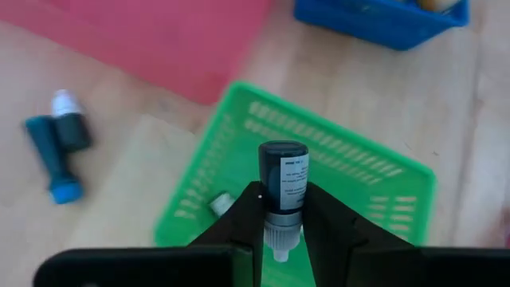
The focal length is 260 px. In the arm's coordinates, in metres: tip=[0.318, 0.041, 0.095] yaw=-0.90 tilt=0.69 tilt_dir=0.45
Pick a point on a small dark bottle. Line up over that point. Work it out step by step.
Small dark bottle: at (283, 179)
Going straight down, the gripper lands at: (281, 191)
Gap right in the picture ≈ -0.004 m
Gap up in the picture ≈ 0.001 m
Picture right, in the arm's axes = (cos(yaw), sin(yaw)) = (cos(-0.90), sin(-0.90)) = (0.622, -0.783)
Picture up, in the arm's axes = (-sin(yaw), cos(yaw)) = (0.783, 0.622)
Move = gap right × picture right + gap up × picture up = -0.004 × (0.622, -0.783) + 0.001 × (0.783, 0.622) = (-0.002, 0.004) m
Target = tip + move = (0.318, 0.041) + (-0.002, 0.004) = (0.316, 0.045) m
Distance to move = √((-0.002)² + 0.004²) = 0.004 m
Lined up before the move (within 0.02 m)? 0.004 < 0.02, so yes
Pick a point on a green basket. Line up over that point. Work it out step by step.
Green basket: at (382, 179)
Going straight down, the gripper lands at: (281, 191)
Gap right in the picture ≈ 0.103 m
Gap up in the picture ≈ 0.022 m
Picture right, in the arm's axes = (cos(yaw), sin(yaw)) = (cos(-0.90), sin(-0.90)) = (0.622, -0.783)
Picture up, in the arm's axes = (-sin(yaw), cos(yaw)) = (0.783, 0.622)
Move = gap right × picture right + gap up × picture up = 0.103 × (0.622, -0.783) + 0.022 × (0.783, 0.622) = (0.081, -0.067) m
Target = tip + move = (0.318, 0.041) + (0.081, -0.067) = (0.399, -0.026) m
Distance to move = √(0.081² + (-0.067)²) = 0.105 m
Lined up before the move (within 0.02 m)? 0.105 ≥ 0.02, so no
